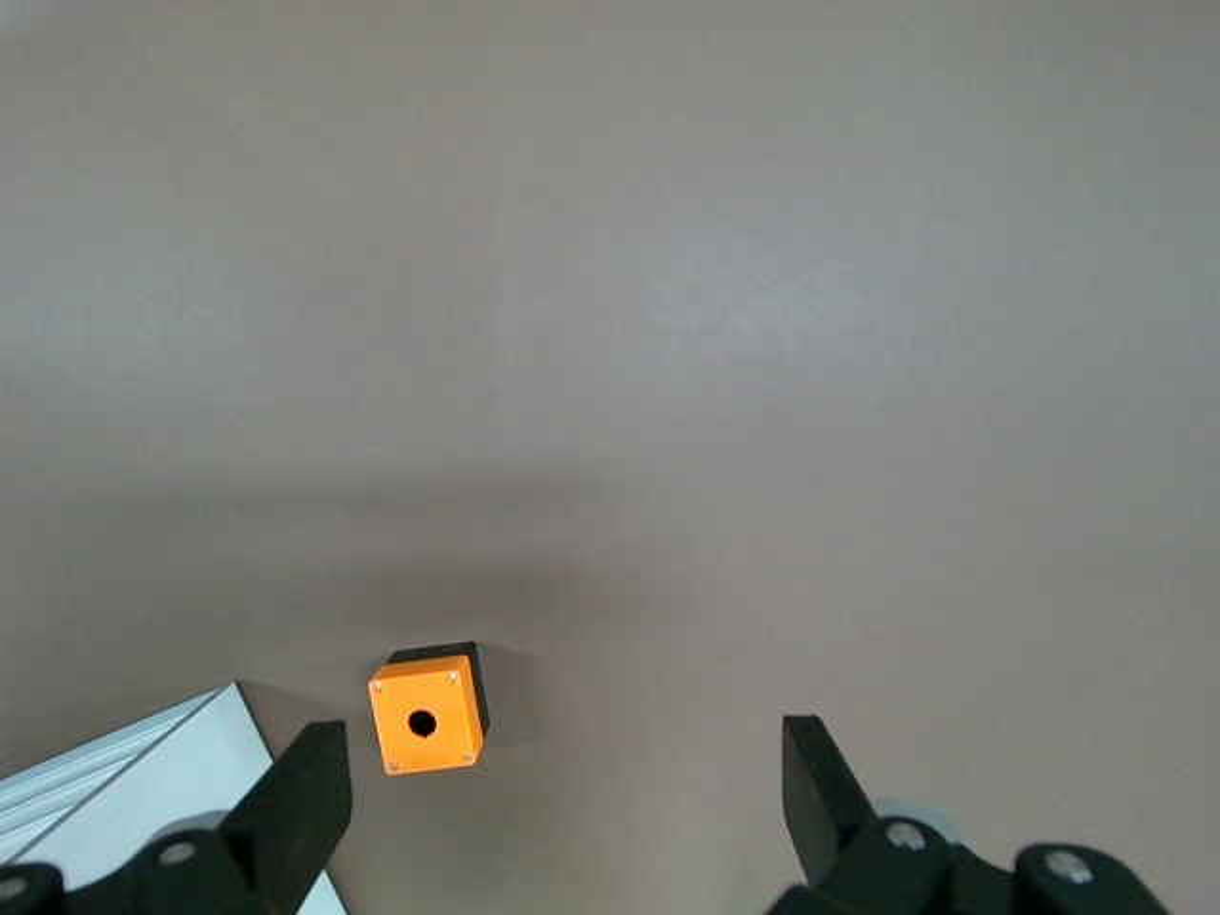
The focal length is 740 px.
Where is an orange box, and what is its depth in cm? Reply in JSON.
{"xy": [429, 704], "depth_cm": 56.0}
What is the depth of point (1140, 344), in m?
0.578
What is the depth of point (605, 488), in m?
0.602
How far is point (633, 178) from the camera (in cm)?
57.3
